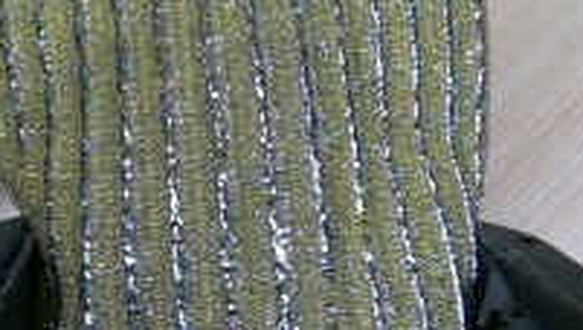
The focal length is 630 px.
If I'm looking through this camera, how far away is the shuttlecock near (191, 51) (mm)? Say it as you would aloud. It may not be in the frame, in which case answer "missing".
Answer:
missing
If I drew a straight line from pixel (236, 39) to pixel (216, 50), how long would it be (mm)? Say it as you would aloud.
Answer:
Three millimetres
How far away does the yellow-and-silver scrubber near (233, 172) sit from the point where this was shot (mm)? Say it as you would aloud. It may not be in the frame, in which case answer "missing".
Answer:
Eighty-two millimetres
